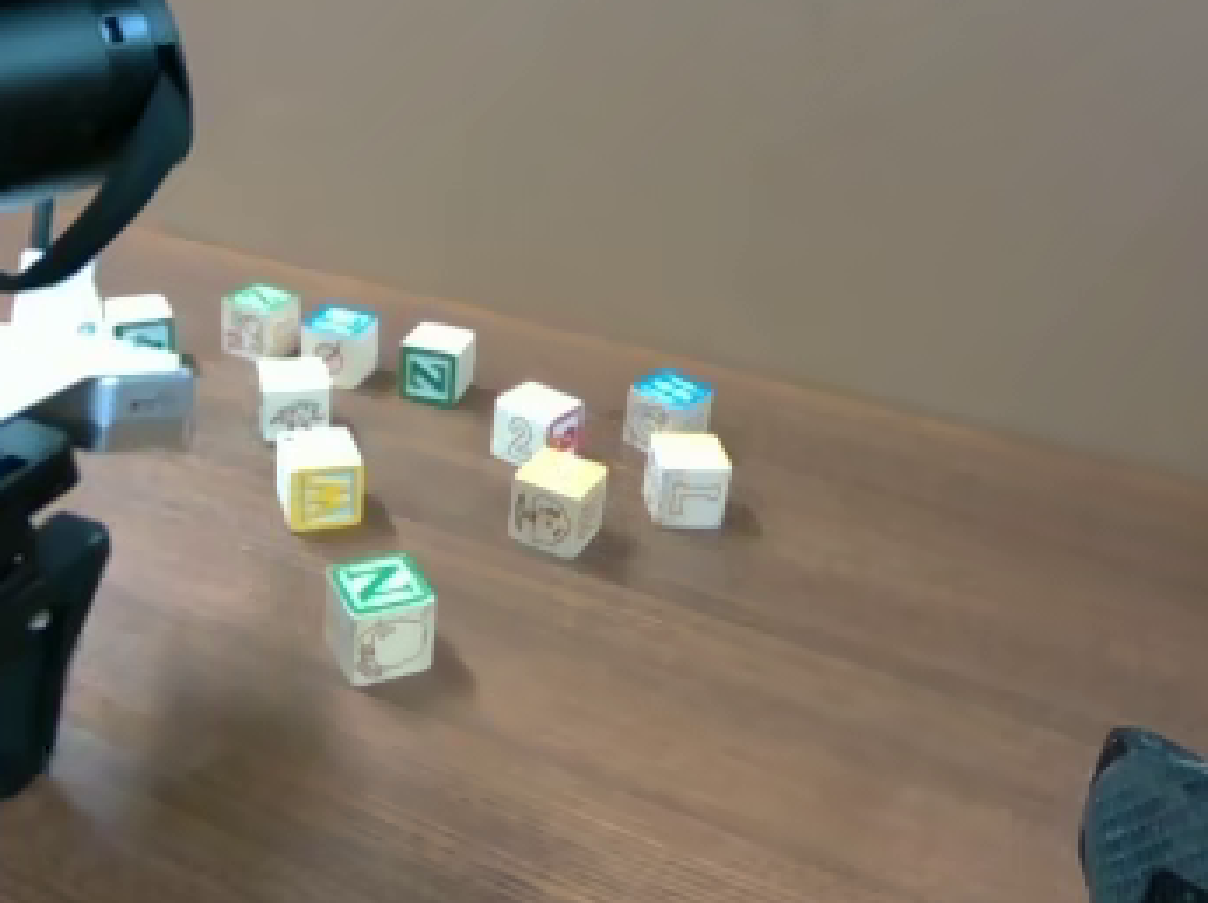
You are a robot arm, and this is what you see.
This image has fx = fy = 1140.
The pale block at (383, 600) — how wide is it in reality in inches? 1.4 inches.
The pale cube at (561, 477) — how wide is it in reality in inches? 1.4 inches.
The pale cube at (561, 477) and the pale block at (383, 600): which is further from the camera? The pale cube.
Compute the norm of the vector from the pale cube at (561, 477) to the pale block at (383, 600). Answer in inches. 4.3 inches.
